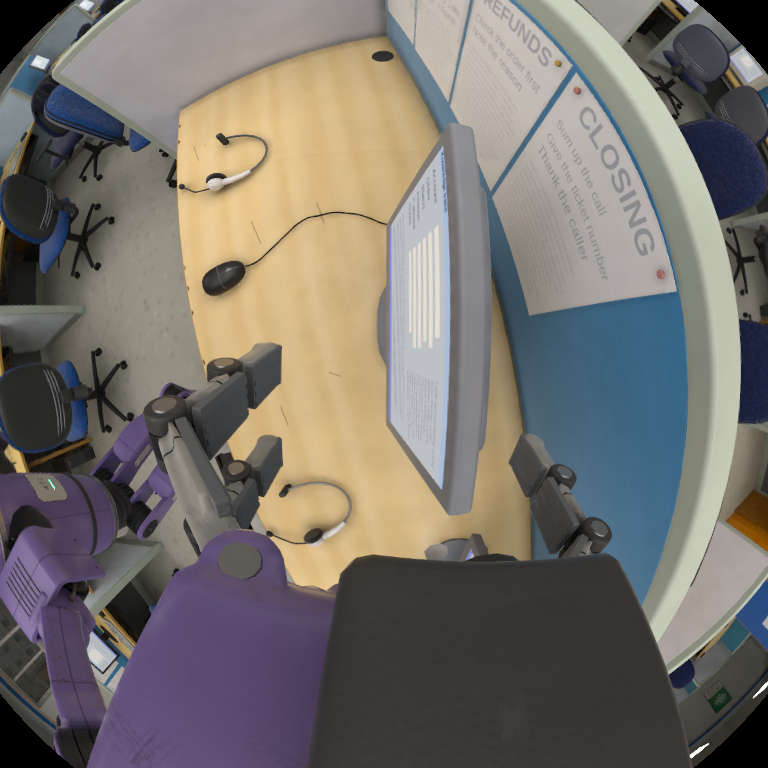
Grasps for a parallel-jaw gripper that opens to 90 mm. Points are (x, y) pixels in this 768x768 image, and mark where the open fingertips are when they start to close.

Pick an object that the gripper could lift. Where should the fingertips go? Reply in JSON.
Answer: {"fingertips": [[223, 260], [234, 293]]}

